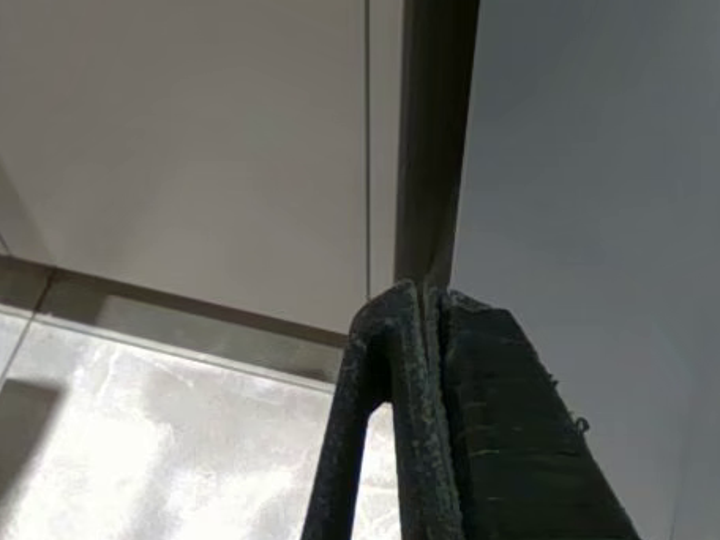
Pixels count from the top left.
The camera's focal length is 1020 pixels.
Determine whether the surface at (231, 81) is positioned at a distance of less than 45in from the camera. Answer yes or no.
Yes.
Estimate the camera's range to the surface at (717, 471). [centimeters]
68.6cm.
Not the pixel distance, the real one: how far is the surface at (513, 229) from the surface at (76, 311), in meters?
0.565m.
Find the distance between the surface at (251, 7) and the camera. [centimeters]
57.4cm.
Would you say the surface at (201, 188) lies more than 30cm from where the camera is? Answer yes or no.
Yes.
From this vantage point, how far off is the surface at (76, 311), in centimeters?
98.3cm.
